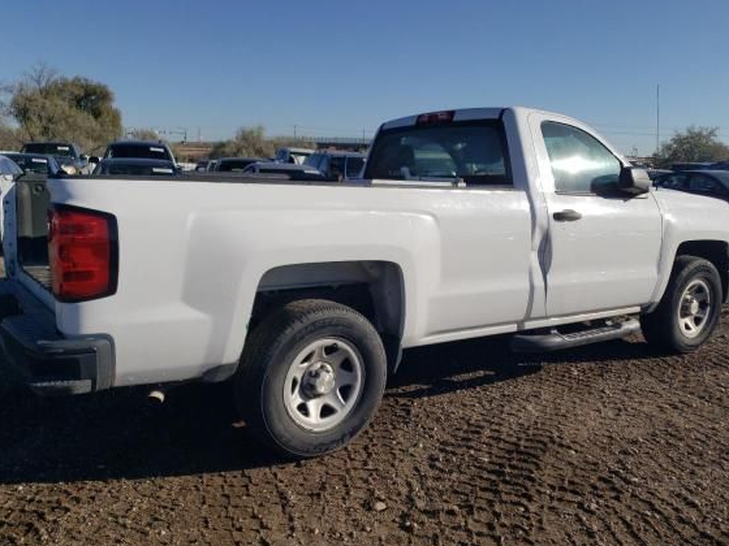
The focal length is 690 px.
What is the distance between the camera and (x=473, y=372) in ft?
17.7

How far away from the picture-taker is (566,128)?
5121 millimetres

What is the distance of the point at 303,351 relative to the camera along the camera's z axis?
364 centimetres

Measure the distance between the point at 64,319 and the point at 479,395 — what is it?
285cm

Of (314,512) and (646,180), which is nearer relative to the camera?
(314,512)

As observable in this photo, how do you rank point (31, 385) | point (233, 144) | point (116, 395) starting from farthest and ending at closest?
point (233, 144) > point (116, 395) > point (31, 385)

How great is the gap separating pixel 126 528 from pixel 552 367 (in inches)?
143

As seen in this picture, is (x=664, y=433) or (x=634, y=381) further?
(x=634, y=381)

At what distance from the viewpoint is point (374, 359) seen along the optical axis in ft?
12.7

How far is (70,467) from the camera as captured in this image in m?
3.63

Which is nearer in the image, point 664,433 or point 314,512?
point 314,512

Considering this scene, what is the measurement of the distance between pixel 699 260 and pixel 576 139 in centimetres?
170

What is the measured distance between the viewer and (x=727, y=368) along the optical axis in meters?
5.67

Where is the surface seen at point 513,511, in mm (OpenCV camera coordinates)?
(708, 1134, 3304)

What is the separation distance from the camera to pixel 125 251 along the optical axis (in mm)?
3069

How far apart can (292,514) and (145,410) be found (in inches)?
64.6

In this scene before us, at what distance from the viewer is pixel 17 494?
334 centimetres

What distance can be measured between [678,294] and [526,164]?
2.03 metres

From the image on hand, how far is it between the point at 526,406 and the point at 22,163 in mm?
16668

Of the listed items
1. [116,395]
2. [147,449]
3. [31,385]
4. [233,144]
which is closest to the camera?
[31,385]

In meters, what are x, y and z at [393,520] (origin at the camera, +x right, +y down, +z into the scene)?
(0.13, 1.14, 3.20)

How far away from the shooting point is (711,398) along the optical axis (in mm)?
4927

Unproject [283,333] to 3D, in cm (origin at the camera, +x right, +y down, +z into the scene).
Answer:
(-42, 31, 353)
